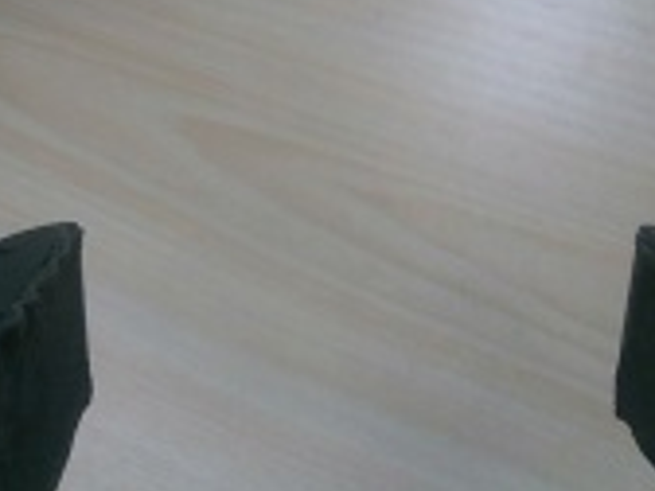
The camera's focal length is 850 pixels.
Depth-wise, the spot at pixel x=481, y=13 exceeds the spot at pixel x=251, y=153 by 38 millimetres.
Taking depth into account, the spot at pixel x=567, y=430 and the spot at pixel x=481, y=13 are 131 millimetres apart.
The camera is separated from the spot at pixel x=641, y=204 by 209 millimetres.
Looking through the camera, the spot at pixel x=79, y=75 is about 226 millimetres away.
In camera coordinates, the spot at pixel x=17, y=255 has a depth of 90 millimetres.
The spot at pixel x=372, y=165 has a depth from the camera of 212 millimetres.
In this image, the depth of the spot at pixel x=567, y=430 is roughly 172 millimetres.
